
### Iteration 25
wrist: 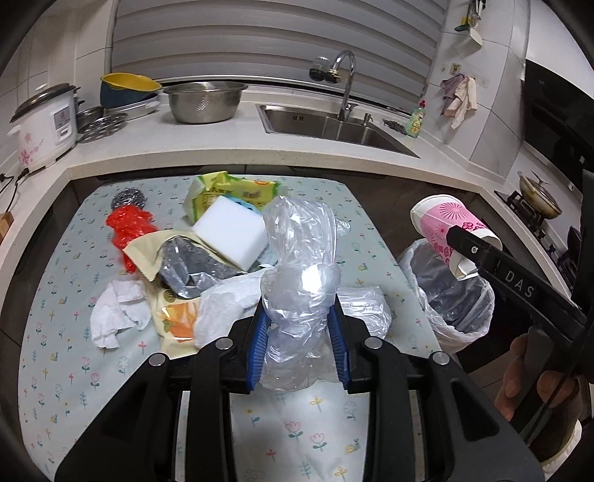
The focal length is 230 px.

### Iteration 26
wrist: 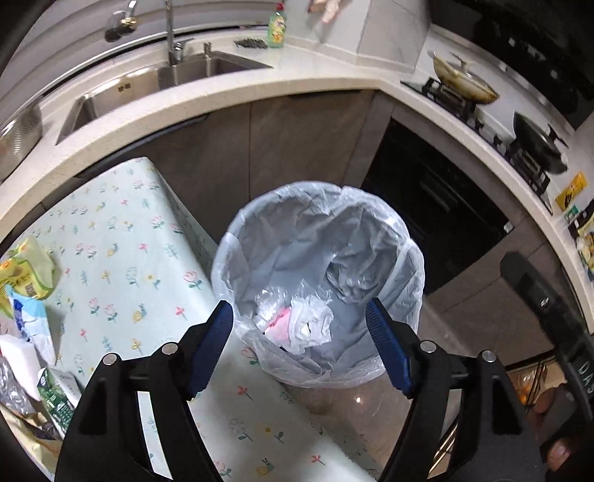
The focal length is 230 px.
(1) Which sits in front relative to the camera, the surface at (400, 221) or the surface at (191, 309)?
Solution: surface at (191, 309)
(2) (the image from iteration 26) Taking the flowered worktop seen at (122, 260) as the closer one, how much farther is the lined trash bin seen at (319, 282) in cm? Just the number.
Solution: 28.7
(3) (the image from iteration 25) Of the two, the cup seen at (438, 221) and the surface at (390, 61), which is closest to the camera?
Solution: cup seen at (438, 221)
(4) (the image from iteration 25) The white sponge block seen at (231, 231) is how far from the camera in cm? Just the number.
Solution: 28.5
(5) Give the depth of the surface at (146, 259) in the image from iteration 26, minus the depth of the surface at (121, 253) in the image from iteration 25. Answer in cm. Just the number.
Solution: -7.6
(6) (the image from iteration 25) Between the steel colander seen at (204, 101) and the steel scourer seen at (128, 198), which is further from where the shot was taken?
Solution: steel colander
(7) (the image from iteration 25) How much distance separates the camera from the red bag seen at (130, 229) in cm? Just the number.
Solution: 25.8
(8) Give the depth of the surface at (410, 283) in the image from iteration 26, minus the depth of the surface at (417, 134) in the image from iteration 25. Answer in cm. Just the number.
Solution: -75.0
